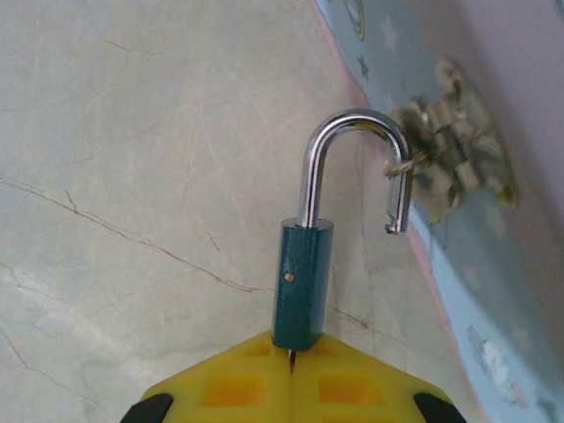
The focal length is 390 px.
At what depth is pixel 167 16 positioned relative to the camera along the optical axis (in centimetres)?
12.0

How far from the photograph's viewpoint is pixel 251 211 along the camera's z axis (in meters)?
0.12

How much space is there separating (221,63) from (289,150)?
0.04 metres

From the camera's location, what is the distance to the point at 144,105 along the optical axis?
0.12 m

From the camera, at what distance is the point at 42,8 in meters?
0.12

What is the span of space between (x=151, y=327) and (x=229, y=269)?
3.0 cm

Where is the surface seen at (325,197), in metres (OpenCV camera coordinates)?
(0.013, -0.004, 0.117)

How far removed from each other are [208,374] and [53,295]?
76 millimetres

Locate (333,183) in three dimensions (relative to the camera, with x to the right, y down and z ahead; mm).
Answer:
(16, -9, 117)

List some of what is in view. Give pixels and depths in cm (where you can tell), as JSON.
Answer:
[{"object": "pale blue tin", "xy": [486, 295]}, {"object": "key", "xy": [291, 359], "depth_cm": 7.8}, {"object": "padlock", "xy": [300, 280], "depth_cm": 8.1}, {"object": "silver shackle", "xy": [354, 124], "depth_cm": 8.4}]

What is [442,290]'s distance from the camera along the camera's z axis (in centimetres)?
11.3

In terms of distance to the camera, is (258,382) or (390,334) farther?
(390,334)

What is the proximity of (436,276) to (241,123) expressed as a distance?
0.245ft

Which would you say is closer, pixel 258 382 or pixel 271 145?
pixel 258 382

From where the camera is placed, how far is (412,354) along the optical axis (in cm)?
11.6

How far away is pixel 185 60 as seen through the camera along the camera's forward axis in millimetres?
119

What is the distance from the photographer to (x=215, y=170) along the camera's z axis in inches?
4.67
